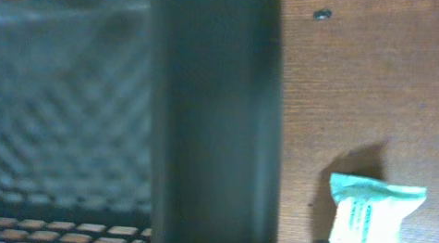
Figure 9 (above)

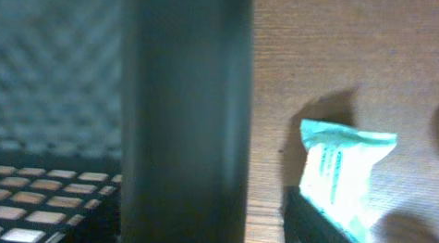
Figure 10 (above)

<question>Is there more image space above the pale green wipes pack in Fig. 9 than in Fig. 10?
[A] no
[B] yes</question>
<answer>[B]</answer>
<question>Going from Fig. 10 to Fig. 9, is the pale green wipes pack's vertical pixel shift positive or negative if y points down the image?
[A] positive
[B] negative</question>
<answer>[A]</answer>
